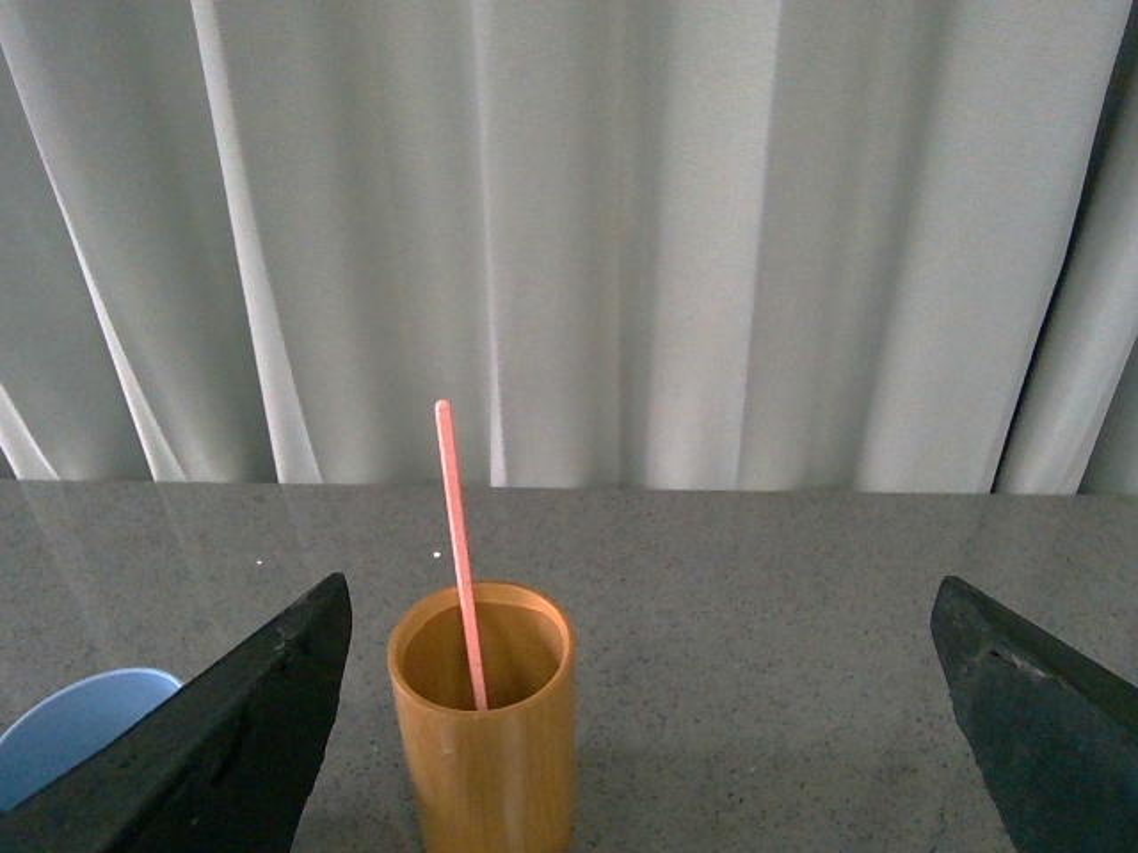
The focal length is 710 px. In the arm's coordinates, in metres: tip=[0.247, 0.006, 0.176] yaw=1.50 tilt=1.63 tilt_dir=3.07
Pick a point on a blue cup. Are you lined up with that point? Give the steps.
Blue cup: at (80, 718)
Going straight down, the gripper lands: below the picture
Error right in the picture ≈ -0.238 m
Error up in the picture ≈ 0.150 m
Picture right, in the arm's axes = (cos(yaw), sin(yaw)) = (cos(1.50), sin(1.50)) = (0.071, 0.997)
Picture up, in the arm's axes = (-sin(yaw), cos(yaw)) = (-0.997, 0.071)
Move = error right × picture right + error up × picture up = -0.238 × (0.071, 0.997) + 0.150 × (-0.997, 0.071) = (-0.166, -0.227) m
Goal = tip + move = (0.247, 0.006) + (-0.166, -0.227) = (0.081, -0.221) m
Length of the move = √((-0.166)² + (-0.227)²) = 0.281 m
Lined up (within 0.02 m)? 0.281 ≥ 0.02, so no
